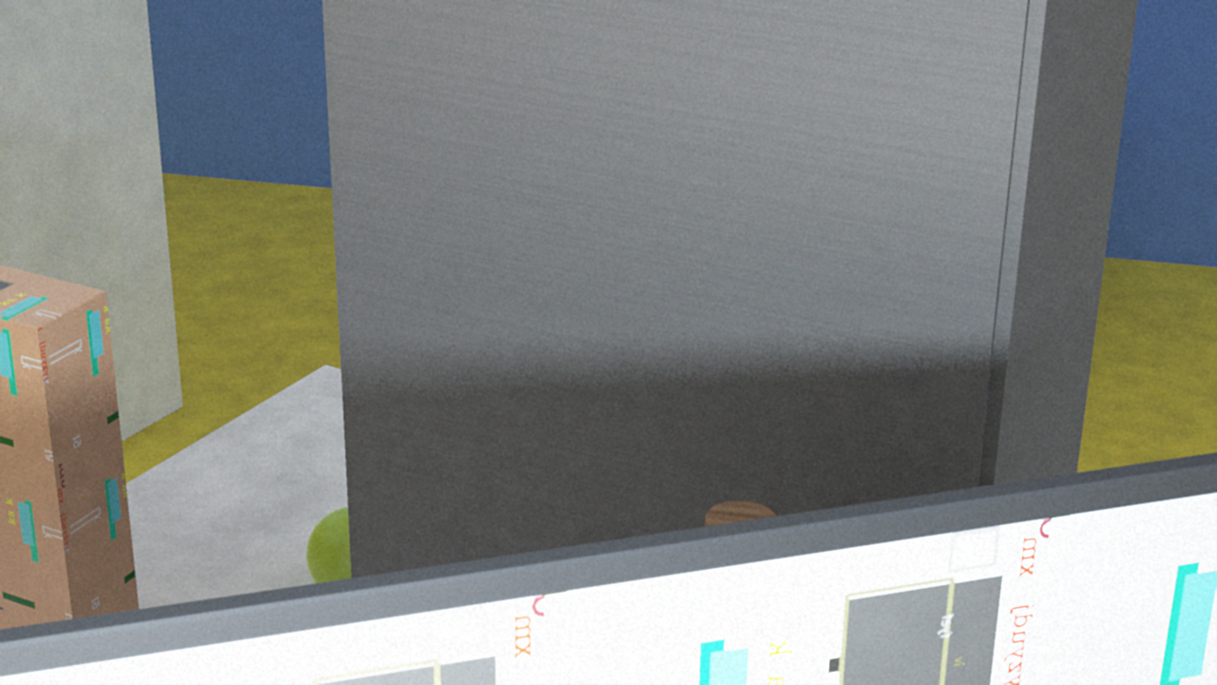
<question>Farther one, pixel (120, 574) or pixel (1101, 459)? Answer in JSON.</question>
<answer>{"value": "pixel (1101, 459)"}</answer>
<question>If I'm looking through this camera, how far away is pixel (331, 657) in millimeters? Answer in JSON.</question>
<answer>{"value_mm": 499}</answer>
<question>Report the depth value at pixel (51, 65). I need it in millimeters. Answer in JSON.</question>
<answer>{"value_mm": 3082}</answer>
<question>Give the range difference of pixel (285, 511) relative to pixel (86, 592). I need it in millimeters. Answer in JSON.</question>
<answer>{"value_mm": 370}</answer>
